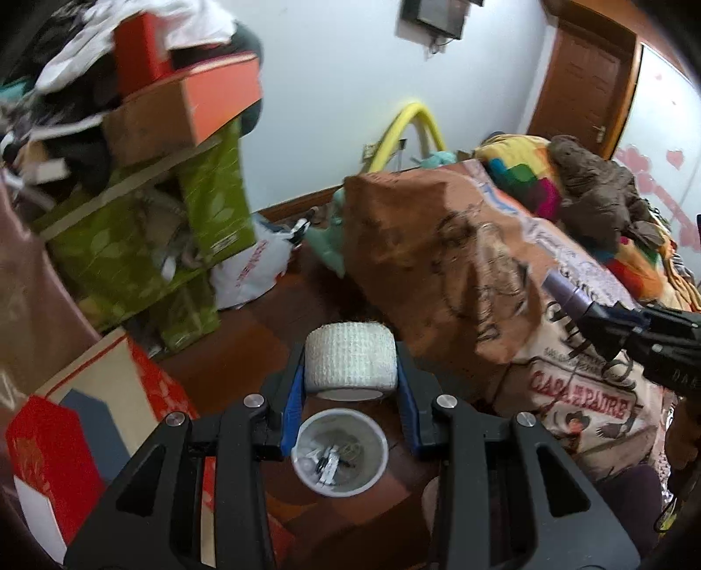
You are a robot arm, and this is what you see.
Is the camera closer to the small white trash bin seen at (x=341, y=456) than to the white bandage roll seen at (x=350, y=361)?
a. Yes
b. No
b.
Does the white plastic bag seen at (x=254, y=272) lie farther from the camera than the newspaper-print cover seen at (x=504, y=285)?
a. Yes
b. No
a.
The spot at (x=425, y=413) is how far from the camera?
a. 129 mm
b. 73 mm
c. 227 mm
b.
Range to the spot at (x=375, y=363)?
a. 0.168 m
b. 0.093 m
b.
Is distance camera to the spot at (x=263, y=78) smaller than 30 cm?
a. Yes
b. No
b.
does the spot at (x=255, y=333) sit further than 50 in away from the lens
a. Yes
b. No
b.
